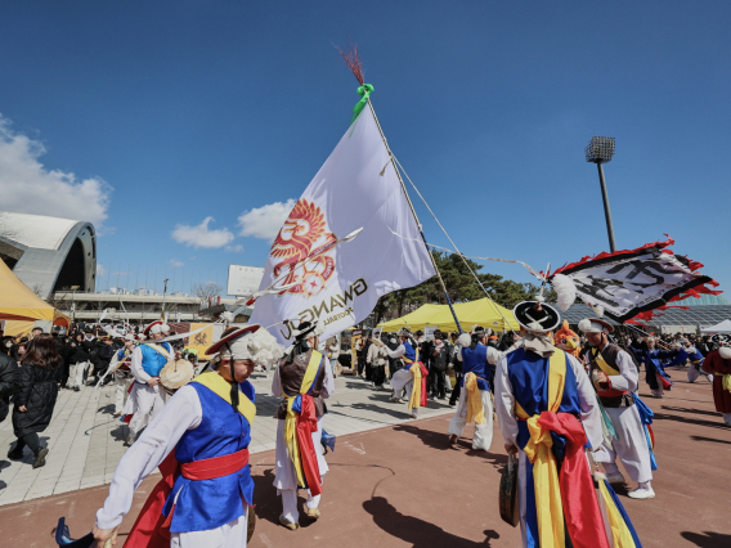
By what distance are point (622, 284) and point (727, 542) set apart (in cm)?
233

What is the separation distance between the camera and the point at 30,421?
16.2ft

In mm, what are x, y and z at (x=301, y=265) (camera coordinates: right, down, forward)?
(-918, -122, 5428)

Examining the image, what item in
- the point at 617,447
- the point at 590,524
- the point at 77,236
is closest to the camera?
the point at 590,524

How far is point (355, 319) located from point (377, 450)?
2124 millimetres

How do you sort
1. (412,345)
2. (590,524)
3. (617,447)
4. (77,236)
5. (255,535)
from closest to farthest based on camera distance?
(590,524), (255,535), (617,447), (412,345), (77,236)

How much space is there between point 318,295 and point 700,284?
4.18 meters

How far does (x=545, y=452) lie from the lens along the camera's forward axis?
95.7 inches

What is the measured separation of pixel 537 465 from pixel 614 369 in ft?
8.52

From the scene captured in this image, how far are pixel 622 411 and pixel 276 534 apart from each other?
4019mm

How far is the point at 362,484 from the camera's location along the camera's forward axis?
14.3ft

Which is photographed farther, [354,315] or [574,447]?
[354,315]

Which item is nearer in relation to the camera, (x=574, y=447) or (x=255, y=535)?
(x=574, y=447)

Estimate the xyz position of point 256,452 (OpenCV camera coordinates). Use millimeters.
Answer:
(-1585, 2608, 5490)

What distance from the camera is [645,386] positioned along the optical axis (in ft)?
41.3

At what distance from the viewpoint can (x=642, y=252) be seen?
11.2 feet

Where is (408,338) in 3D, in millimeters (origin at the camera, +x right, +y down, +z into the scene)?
(1077, 1605, 9190)

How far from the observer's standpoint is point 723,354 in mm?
7133

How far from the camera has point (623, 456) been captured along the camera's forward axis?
4194mm

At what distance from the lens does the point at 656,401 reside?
993 cm

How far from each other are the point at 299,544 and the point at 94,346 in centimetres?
1195

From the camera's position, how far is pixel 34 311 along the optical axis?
7990 millimetres

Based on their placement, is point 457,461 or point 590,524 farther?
point 457,461
